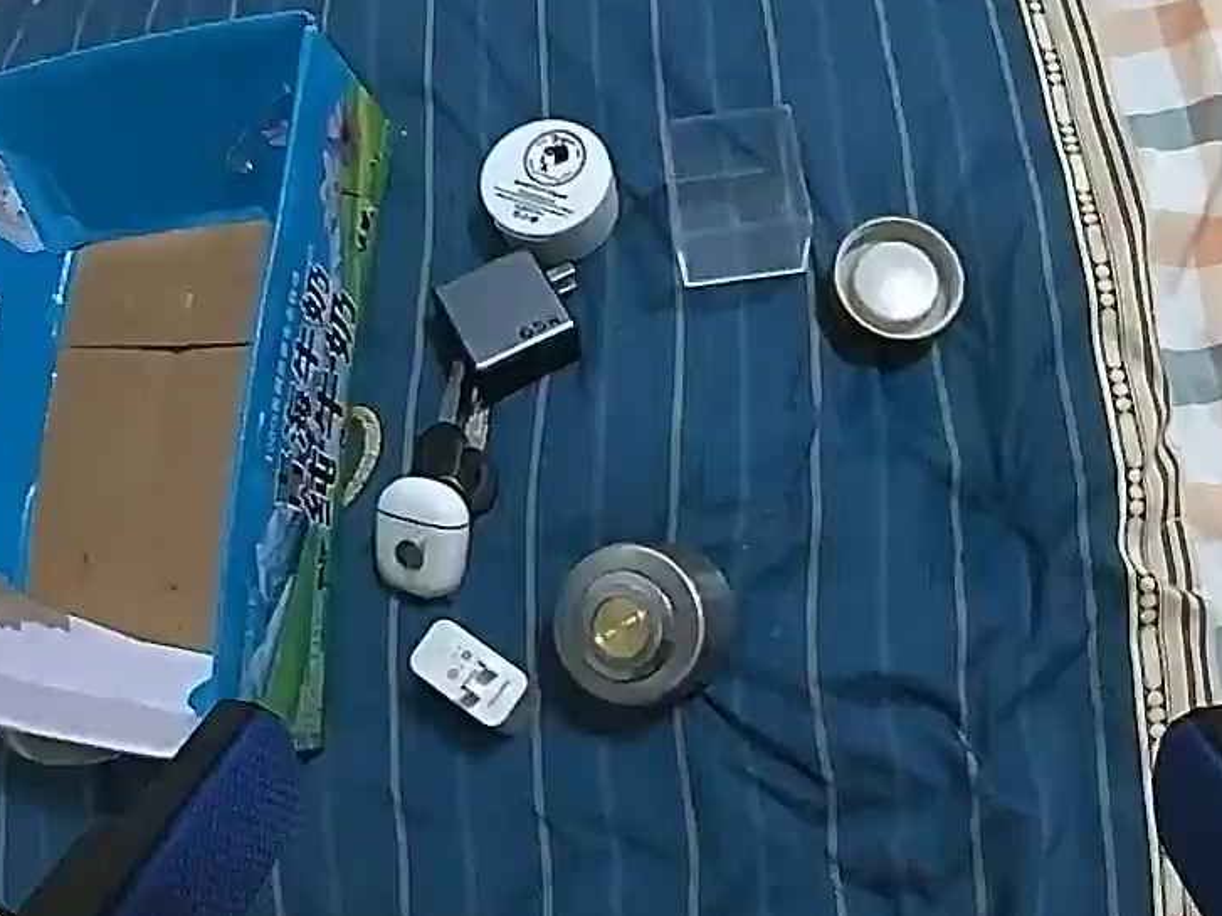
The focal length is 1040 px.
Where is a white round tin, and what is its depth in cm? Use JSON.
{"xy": [545, 180], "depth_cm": 51.4}
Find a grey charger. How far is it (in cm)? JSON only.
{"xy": [503, 323], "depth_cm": 48.7}
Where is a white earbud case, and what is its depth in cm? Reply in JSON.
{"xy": [419, 531], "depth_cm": 45.8}
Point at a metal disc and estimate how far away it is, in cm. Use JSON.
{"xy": [637, 615], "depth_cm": 43.2}
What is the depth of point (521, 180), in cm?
51.6
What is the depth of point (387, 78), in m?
0.57
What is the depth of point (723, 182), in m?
0.54
